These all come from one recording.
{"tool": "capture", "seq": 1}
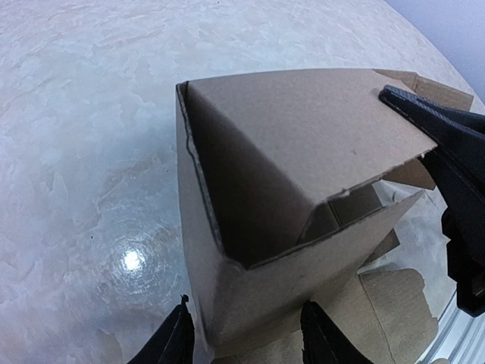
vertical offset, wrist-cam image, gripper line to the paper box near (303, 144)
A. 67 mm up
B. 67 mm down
A.
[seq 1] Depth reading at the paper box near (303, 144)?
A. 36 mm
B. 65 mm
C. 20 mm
B.
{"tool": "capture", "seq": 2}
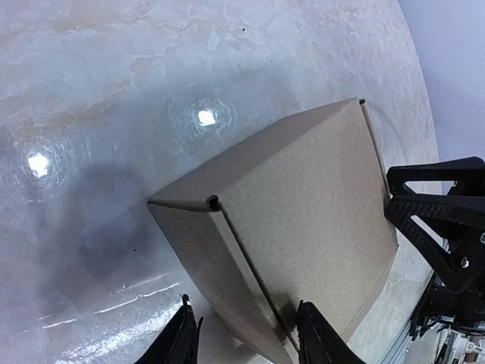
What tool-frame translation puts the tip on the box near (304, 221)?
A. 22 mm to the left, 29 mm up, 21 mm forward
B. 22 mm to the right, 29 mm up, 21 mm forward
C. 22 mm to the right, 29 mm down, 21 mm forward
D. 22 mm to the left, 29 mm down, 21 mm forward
B.
